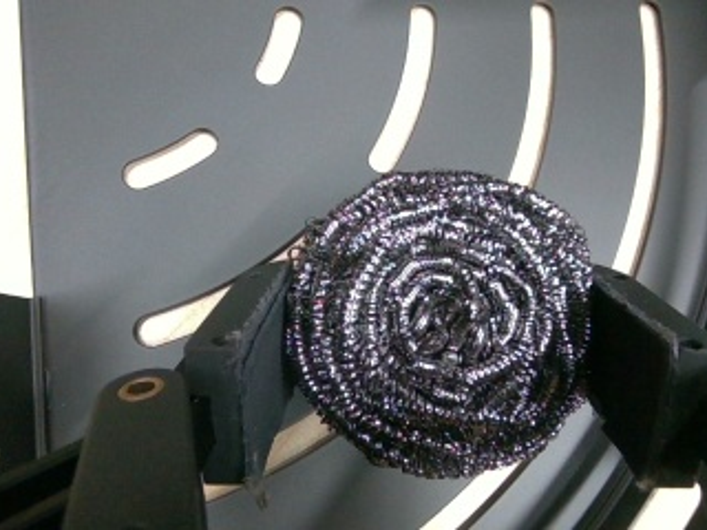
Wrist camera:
How far does the point at column 701, row 168 sit from the point at column 549, row 191, in inches?

2.2 in

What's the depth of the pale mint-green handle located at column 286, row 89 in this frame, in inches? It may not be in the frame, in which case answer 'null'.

null

Is the point at column 356, row 82 nearer to the camera than the point at column 462, row 308, or the other way round?

The point at column 462, row 308

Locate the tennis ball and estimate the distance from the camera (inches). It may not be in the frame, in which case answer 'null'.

null

